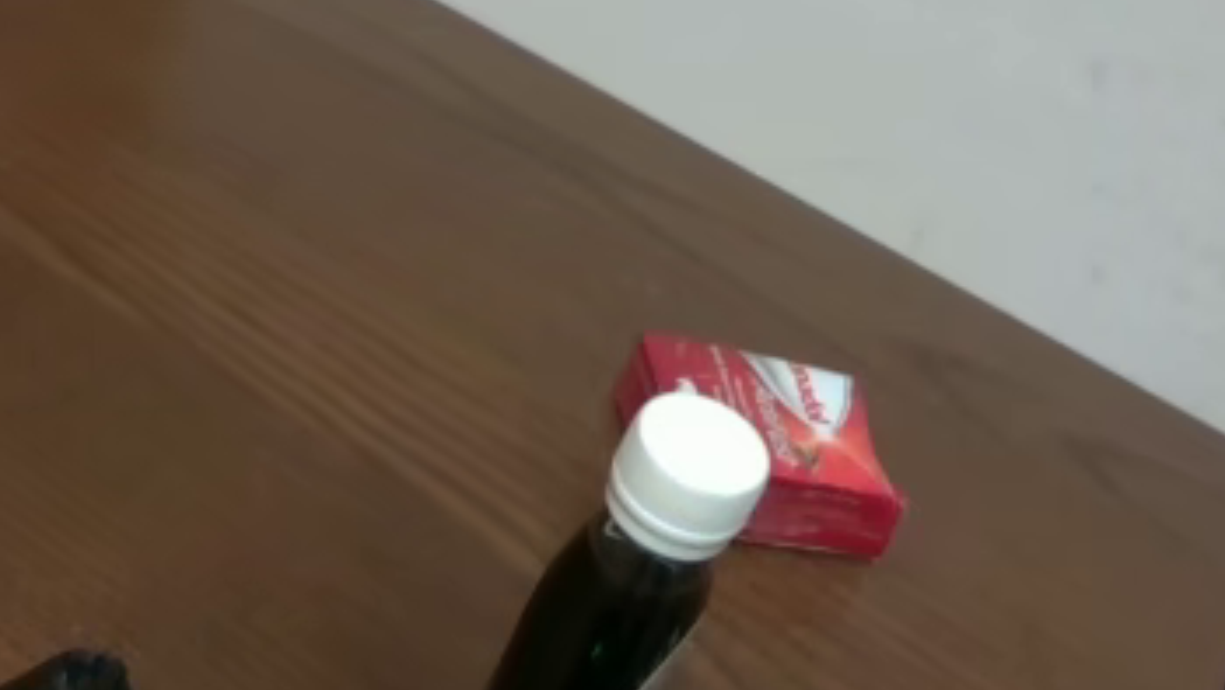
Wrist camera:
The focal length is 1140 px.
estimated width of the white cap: 2.9 centimetres
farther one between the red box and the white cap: the red box
